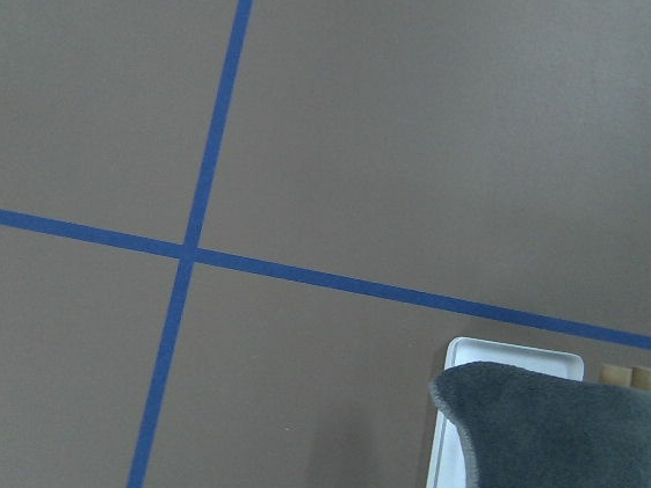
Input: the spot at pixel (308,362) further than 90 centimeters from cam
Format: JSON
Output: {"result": false}
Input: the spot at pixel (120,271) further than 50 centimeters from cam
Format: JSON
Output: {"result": false}
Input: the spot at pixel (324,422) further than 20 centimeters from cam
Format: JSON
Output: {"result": true}
